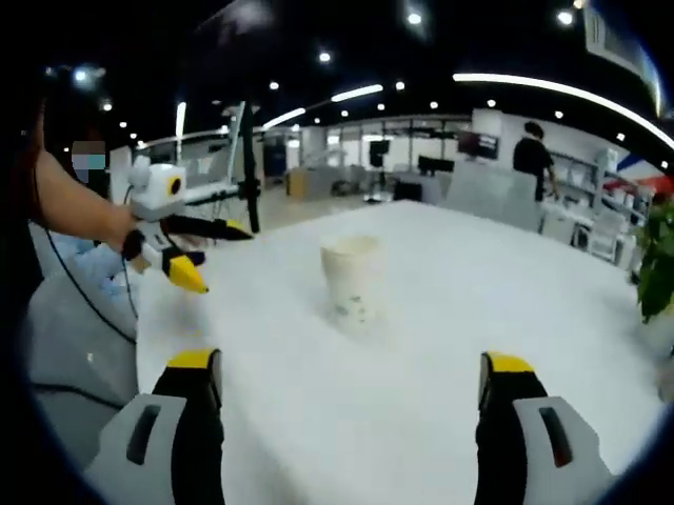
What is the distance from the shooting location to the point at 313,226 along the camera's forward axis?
696 mm

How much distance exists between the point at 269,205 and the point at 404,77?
13.705ft

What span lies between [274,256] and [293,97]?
17.792 feet

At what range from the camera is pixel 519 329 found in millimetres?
249

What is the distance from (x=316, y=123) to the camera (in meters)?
5.447

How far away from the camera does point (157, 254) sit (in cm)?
17.2

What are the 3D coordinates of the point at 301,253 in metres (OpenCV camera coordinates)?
(-0.107, -0.006, 0.506)

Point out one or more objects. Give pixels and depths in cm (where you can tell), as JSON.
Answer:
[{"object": "white table", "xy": [506, 284], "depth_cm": 36.9}, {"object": "potted green plant", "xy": [658, 262]}, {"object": "cream paper cup", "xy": [350, 278], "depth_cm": 24.5}]

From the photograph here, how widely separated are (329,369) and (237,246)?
0.454 m

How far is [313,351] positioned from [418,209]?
867 millimetres

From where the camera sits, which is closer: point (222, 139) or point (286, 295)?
point (286, 295)

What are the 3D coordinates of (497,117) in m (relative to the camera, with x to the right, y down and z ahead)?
(3.260, -3.027, 3.348)

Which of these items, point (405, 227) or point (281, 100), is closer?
point (405, 227)

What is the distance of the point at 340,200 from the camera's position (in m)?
5.399

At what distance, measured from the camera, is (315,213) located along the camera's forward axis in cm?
422.8

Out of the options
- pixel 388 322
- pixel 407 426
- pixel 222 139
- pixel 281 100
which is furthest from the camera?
pixel 222 139

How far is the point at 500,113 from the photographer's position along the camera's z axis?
3.256 m

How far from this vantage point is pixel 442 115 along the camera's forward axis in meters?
4.602
